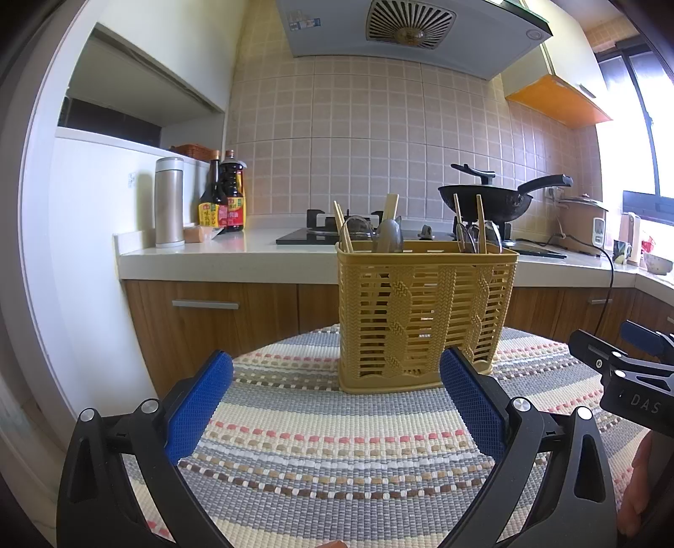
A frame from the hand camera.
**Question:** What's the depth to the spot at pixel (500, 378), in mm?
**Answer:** 246 mm

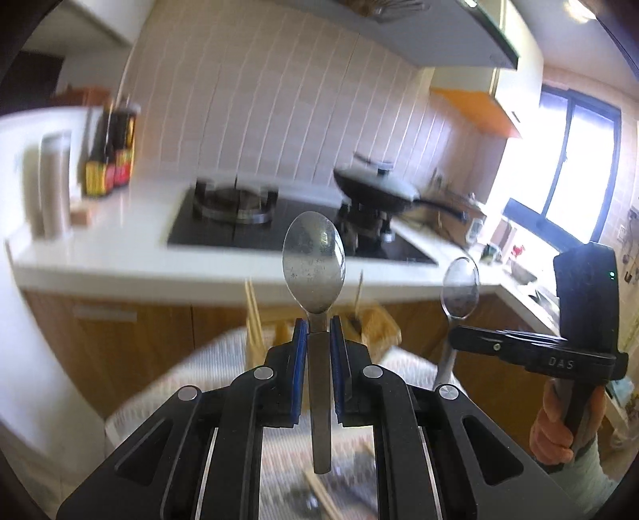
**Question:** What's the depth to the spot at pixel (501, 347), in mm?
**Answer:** 134 mm

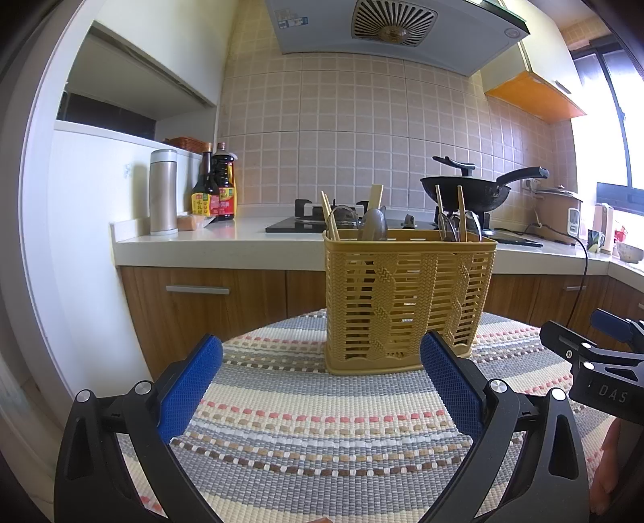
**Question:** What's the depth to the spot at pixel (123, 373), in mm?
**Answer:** 401 mm

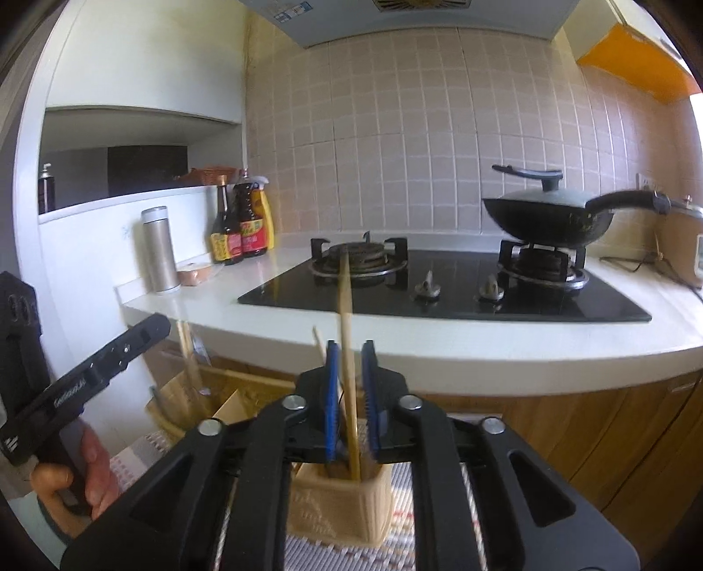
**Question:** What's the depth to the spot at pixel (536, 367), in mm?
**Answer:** 228 mm

